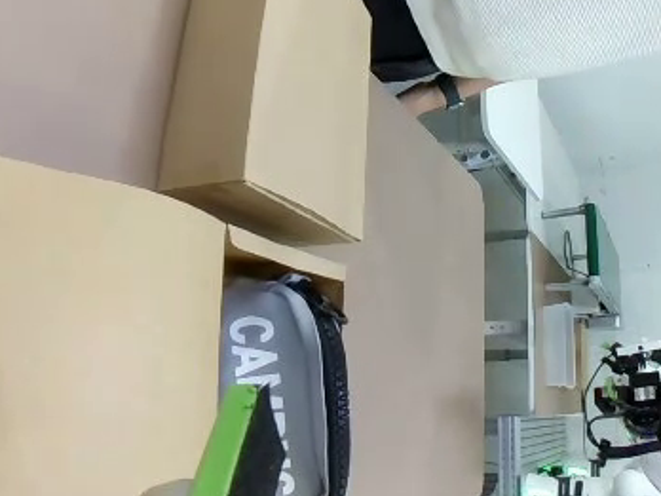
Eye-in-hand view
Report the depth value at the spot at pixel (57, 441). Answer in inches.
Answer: About 12.8 inches.
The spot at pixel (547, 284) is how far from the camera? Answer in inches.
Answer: About 86.5 inches.
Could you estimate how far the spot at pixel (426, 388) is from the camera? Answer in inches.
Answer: About 39.1 inches.
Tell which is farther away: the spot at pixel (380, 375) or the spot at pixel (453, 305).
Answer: The spot at pixel (453, 305).
